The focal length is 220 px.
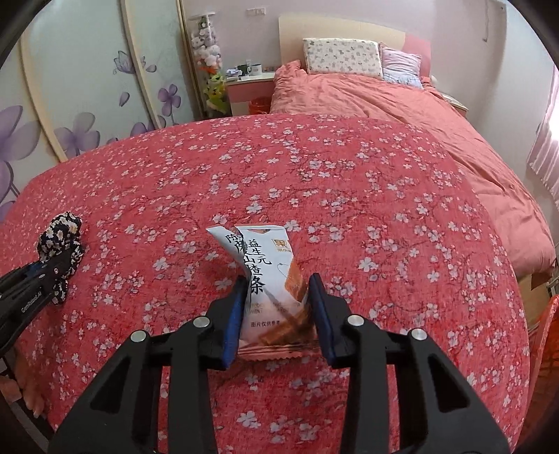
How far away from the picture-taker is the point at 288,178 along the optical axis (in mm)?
190

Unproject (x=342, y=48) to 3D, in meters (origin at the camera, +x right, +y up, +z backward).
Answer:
(0.508, 1.449, -1.227)

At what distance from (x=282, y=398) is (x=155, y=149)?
12.36 inches

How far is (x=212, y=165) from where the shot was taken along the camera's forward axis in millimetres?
211

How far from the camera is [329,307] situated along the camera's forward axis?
8.4 centimetres

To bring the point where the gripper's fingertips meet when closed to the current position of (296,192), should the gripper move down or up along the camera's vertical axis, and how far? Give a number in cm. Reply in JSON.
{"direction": "up", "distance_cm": 6.7}

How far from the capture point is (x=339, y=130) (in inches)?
9.72

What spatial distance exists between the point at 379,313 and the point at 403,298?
0.072 ft

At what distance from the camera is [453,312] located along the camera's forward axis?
0.11m

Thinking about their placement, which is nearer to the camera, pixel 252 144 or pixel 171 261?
pixel 171 261

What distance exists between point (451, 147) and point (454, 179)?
33.34 inches

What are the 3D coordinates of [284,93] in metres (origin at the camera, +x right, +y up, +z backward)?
(0.030, 0.772, -1.066)

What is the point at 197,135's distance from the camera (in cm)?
26.1

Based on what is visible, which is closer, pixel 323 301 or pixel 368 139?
pixel 323 301

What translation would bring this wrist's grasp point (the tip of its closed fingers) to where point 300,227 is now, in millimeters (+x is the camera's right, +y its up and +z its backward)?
(14, 37, -27)

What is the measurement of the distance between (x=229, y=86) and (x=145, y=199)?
173.5 centimetres

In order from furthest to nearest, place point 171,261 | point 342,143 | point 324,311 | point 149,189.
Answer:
1. point 342,143
2. point 149,189
3. point 171,261
4. point 324,311

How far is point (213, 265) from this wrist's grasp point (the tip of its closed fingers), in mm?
48

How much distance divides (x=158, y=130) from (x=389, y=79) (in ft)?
6.07

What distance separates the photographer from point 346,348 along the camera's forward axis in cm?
6.4

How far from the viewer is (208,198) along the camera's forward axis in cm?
18.0

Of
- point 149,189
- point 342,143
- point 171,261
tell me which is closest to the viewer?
point 171,261

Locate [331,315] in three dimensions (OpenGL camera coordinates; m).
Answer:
(0.020, -0.034, -0.079)

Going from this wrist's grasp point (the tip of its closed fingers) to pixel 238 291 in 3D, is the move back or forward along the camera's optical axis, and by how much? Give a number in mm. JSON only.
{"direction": "back", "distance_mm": 33}

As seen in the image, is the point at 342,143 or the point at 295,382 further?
the point at 342,143

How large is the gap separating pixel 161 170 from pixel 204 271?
0.495ft

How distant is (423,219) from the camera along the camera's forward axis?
15.8cm
